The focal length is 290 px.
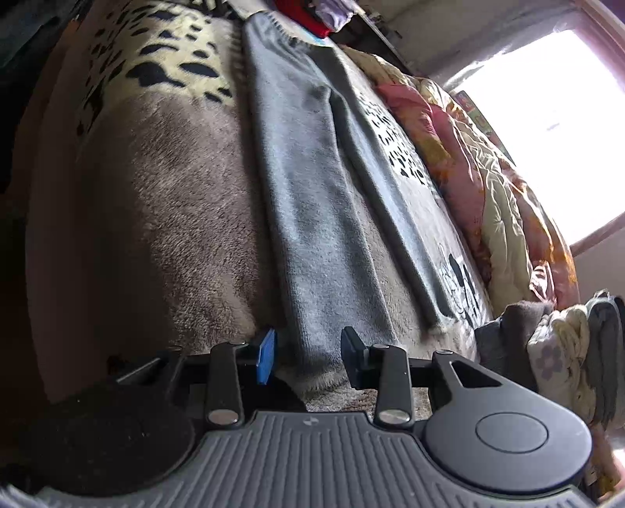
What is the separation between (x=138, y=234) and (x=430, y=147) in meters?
0.912

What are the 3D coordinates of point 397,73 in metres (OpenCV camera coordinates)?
(0.346, -0.749, 0.928)

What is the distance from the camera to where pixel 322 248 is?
0.200 metres

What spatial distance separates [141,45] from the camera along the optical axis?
16.8 cm

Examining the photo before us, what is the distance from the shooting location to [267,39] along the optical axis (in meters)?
0.315

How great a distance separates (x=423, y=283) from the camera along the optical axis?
284 millimetres

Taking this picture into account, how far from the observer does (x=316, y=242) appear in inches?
7.81

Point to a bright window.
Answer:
(558, 117)

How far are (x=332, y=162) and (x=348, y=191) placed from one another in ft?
0.114

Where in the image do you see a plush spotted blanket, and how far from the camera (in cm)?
(156, 176), 13.8 cm

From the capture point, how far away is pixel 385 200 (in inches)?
12.53

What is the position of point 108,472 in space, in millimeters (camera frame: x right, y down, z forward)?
(-37, 38, 33)

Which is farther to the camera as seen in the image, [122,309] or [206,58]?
[206,58]

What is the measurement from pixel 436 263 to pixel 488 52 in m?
1.876

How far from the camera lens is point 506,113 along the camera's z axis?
1.396m

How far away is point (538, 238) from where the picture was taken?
0.781m

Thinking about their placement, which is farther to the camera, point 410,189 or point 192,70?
point 410,189

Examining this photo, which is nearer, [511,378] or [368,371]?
[368,371]

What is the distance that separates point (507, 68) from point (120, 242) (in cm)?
230.0
